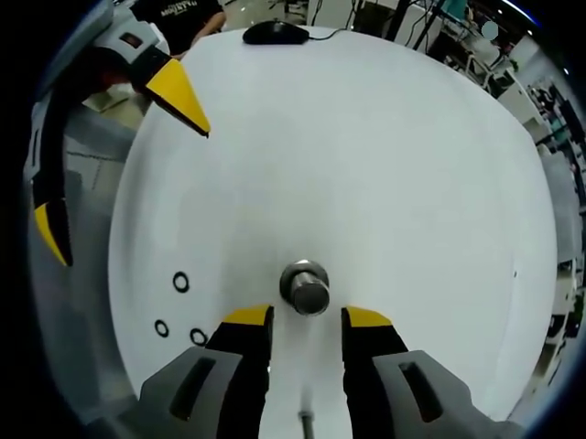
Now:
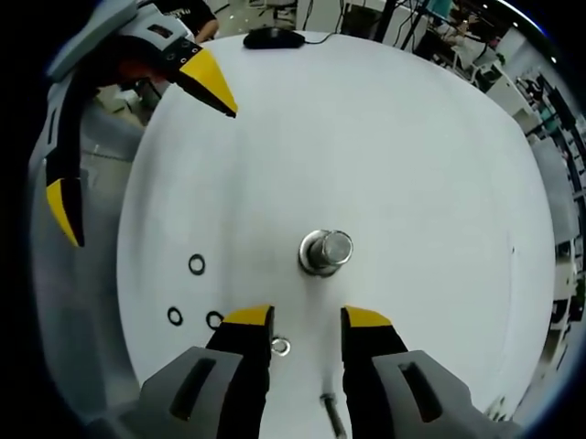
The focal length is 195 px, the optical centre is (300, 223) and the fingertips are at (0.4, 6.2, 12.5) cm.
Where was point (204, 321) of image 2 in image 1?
[188, 336]
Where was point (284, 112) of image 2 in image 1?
[280, 116]
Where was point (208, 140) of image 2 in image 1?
[197, 147]
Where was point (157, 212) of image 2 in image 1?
[146, 218]
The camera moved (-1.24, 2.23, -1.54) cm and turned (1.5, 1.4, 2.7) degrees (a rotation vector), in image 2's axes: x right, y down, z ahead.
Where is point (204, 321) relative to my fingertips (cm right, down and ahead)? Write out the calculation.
Match in image 1: (188, 336)
Lens distortion: too large to triangulate
Depth ≈ 14.3 cm
Right of the camera ≈ -8.5 cm
Down from the camera ≈ 8.7 cm
Offset = (right, down, depth) - fingertips = (-8.5, 8.7, 14.3) - (0.4, 6.2, 12.5) = (-8.9, 2.5, 1.8) cm
Would the fingertips close on that exact spot? no
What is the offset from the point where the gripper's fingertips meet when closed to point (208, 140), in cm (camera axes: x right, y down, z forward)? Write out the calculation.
Match in image 1: (197, 147)
Lens distortion: too large to triangulate
Depth ≈ 18.3 cm
Right of the camera ≈ -10.1 cm
Down from the camera ≈ -9.2 cm
Offset = (right, down, depth) - fingertips = (-10.1, -9.2, 18.3) - (0.4, 6.2, 12.5) = (-10.5, -15.4, 5.8) cm
Would the fingertips close on that exact spot? no
